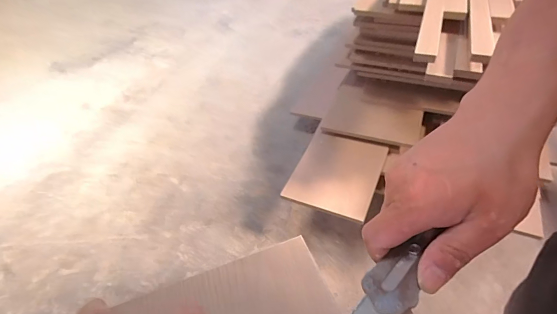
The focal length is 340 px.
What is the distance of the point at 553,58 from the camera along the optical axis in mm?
225

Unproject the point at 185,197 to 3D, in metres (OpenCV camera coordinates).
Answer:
(-0.400, 0.176, 1.444)

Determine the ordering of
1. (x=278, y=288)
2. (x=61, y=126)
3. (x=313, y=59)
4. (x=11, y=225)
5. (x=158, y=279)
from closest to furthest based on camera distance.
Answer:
(x=278, y=288)
(x=158, y=279)
(x=11, y=225)
(x=61, y=126)
(x=313, y=59)

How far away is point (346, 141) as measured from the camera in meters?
1.207

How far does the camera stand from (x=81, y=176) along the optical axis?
1.530 m

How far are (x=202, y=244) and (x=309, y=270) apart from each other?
3.654 ft

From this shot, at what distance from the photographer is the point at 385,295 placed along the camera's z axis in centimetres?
21.2

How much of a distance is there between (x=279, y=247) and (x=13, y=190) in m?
1.682

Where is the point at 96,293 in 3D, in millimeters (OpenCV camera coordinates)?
(-608, 456, 1124)

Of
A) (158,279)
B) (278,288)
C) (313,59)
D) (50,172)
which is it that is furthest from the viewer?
(313,59)

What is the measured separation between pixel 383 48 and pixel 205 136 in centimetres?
93.6

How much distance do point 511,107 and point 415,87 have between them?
3.837 feet

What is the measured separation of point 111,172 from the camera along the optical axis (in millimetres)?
1540

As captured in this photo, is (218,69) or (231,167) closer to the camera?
(231,167)

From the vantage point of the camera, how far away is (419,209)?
208 millimetres

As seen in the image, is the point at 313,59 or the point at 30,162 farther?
the point at 313,59

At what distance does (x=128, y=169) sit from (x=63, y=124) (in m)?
0.571

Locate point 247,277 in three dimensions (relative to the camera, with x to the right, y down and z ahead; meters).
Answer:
(-0.022, 0.083, 0.233)

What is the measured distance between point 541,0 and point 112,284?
4.277 ft

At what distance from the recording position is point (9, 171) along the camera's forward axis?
1.542m

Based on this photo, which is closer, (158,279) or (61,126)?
(158,279)

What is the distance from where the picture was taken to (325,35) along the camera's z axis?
7.463 feet

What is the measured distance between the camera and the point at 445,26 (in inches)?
30.91
